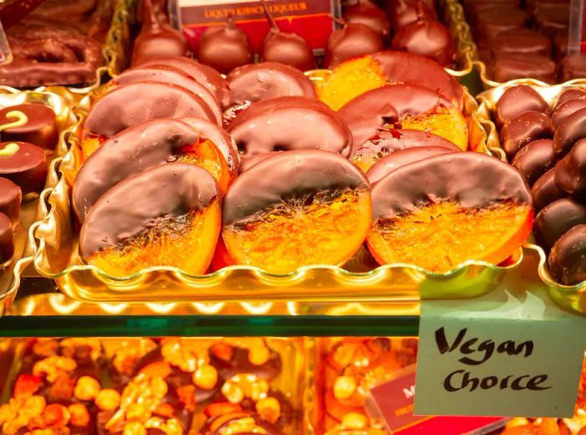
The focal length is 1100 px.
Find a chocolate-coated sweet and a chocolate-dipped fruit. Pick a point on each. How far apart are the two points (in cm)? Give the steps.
Chocolate-coated sweet: pixel (282, 183), depth ~ 44.7 cm
Chocolate-dipped fruit: pixel (450, 212), depth ~ 45.5 cm
Gap across the image ~ 7.1 cm
Depth gap = 45.5 - 44.7 = 0.8 cm
Distance = sqrt(gap across the image**2 + depth gap**2) = sqrt(7.1**2 + 0.8**2) = 7.1 cm
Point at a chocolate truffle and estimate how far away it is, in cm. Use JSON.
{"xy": [224, 47], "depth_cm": 63.8}
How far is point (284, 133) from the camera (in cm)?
49.0
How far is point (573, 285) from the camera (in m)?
0.435
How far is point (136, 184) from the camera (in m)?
0.447
